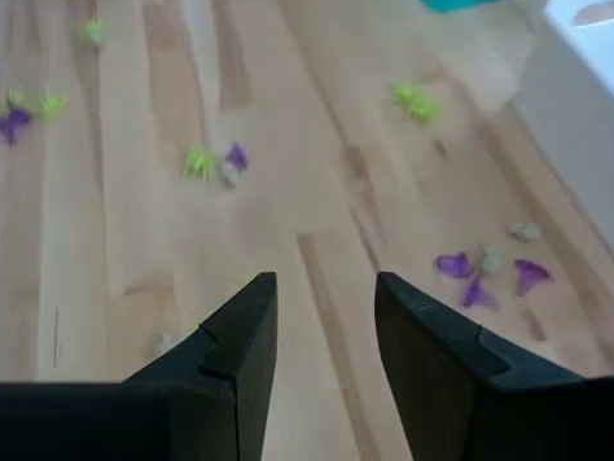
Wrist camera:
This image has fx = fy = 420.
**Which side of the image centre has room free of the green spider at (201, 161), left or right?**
Right.

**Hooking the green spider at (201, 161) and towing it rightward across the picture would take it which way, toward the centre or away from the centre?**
Toward the centre.

